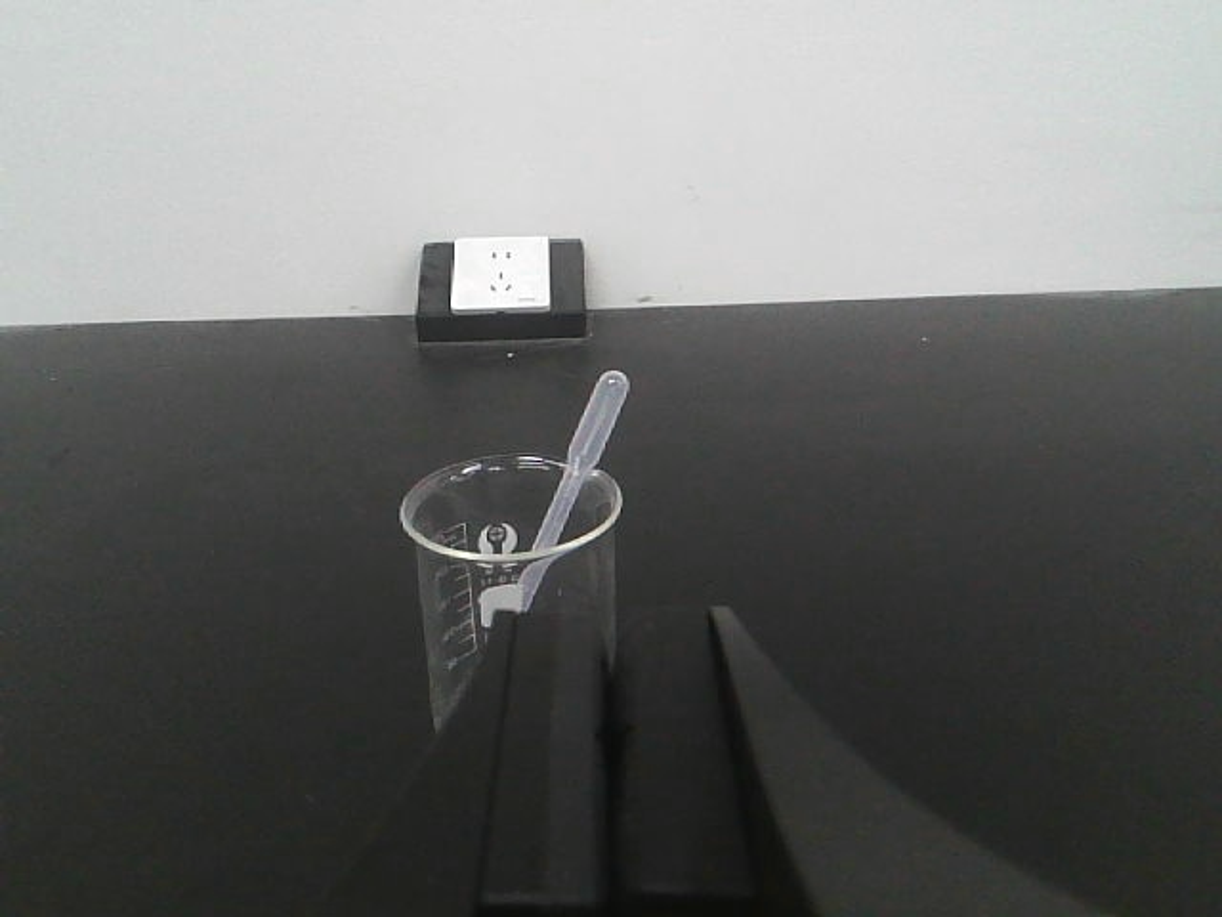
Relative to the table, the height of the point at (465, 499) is 8.2 centimetres.
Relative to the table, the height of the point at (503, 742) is 18.4 centimetres.
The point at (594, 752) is 18.3 centimetres above the table.
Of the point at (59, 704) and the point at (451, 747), the point at (59, 704) is lower.
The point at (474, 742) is 18.3 centimetres above the table.
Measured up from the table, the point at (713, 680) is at 18.0 centimetres.
